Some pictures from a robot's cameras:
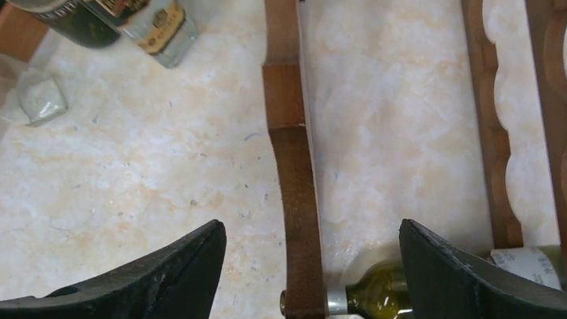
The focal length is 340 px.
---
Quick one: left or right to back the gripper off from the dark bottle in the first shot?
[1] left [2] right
[2]
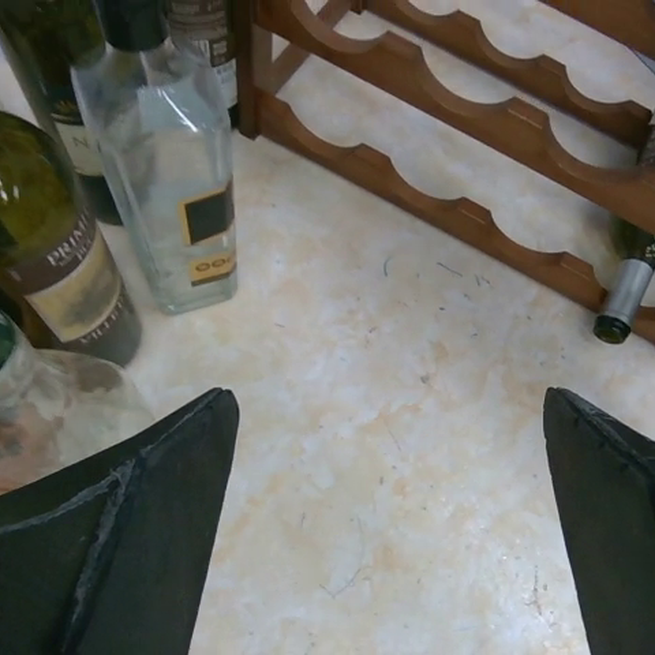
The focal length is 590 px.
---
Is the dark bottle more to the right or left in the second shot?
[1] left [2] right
[1]
